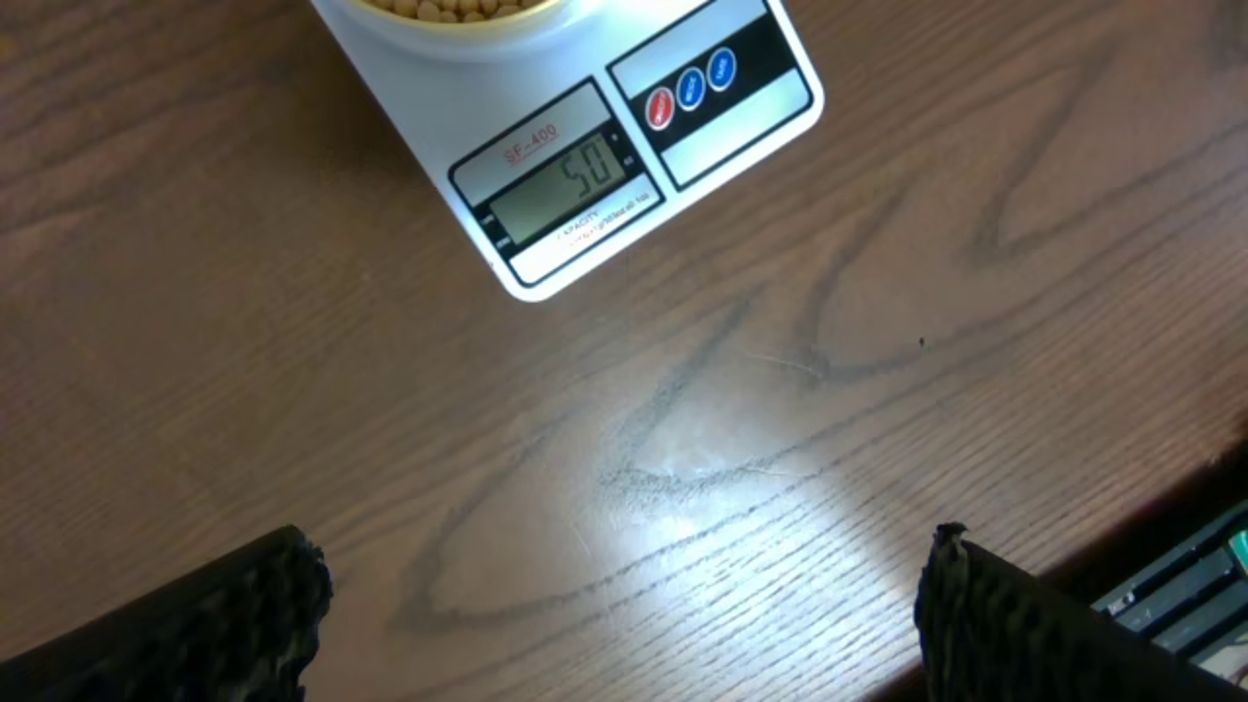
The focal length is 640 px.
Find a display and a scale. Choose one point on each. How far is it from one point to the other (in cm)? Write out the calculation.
Display: at (574, 178), depth ≈ 24.7 cm
Scale: at (578, 137), depth ≈ 24.4 cm
Difference in the image plane ≈ 1.5 cm
Depth difference = 24.7 − 24.4 = 0.3 cm
Straight-line distance = √(difference in the image plane² + depth difference²) = √(1.5² + 0.3²) = 1.5 cm
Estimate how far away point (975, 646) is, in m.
0.082
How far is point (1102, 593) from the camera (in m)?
0.295
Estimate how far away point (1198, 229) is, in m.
0.289
